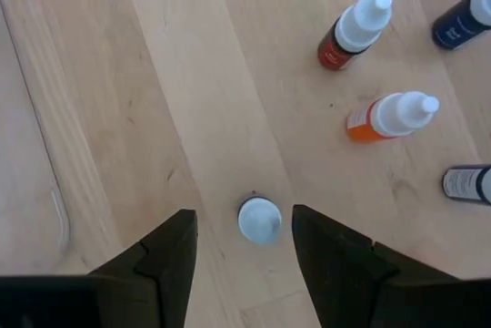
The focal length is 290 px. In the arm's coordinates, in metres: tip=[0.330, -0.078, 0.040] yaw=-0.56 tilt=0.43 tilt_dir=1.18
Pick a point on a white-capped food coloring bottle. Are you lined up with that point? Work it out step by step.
White-capped food coloring bottle: pixel (260, 219)
Where the gripper would land: (244, 214)
Gap right in the image ≈ 0.006 m
Gap up in the image ≈ -0.002 m
Image right, in the arm's axes = (cos(yaw), sin(yaw)) = (cos(-0.56), sin(-0.56)) = (0.847, -0.531)
Image up, in the arm's axes = (-sin(yaw), cos(yaw)) = (0.531, 0.847)
Move = gap right · image right + gap up · image up = 0.006 · (0.847, -0.531) + (-0.002) · (0.531, 0.847) = (0.004, -0.005) m
Target = tip + move = (0.330, -0.078) + (0.004, -0.005) = (0.334, -0.083) m
Distance to move = √(0.004² + (-0.005)²) = 0.006 m
Lined up (within 0.02 m)? 0.006 < 0.02, so yes
